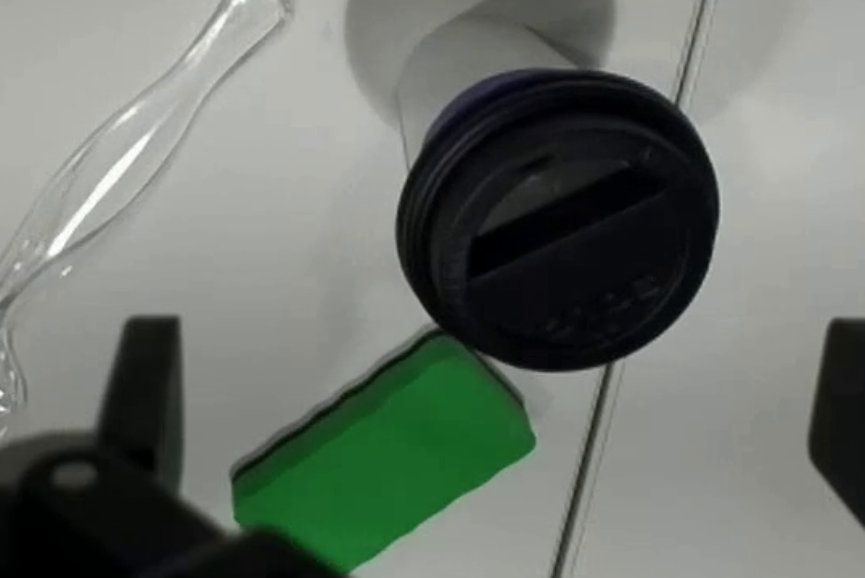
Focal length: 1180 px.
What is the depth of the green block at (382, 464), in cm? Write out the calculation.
Actual size ≈ 5.8 cm
Edge pixels: (335, 397), (424, 522)
Size in the image = √((424 - 335)² + (522 - 397)²) = 153 px
Distance from the camera = focal length · actual size / size in the image = 1180 · 5.8 / 153 = 44.7 cm
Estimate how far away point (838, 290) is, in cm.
42.5
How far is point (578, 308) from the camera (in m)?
0.286
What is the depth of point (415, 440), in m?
0.417
